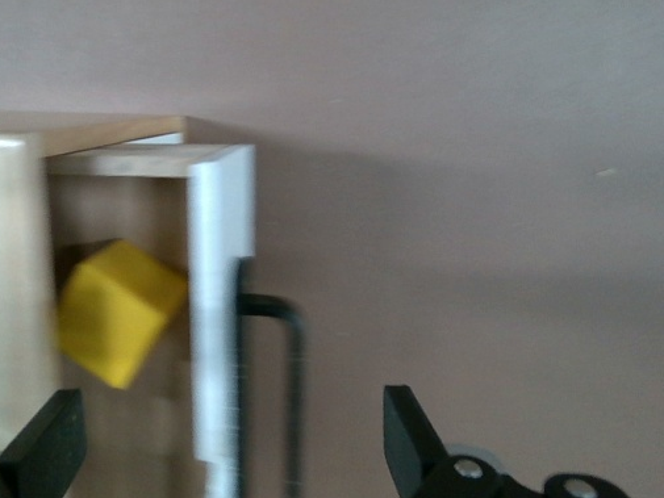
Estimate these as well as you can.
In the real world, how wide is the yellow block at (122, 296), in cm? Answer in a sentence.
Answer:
The physical width of the yellow block at (122, 296) comes out to 5.3 cm.
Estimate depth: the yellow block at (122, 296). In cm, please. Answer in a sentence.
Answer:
Relative to the camera, the yellow block at (122, 296) sits at a depth of 25.2 cm.
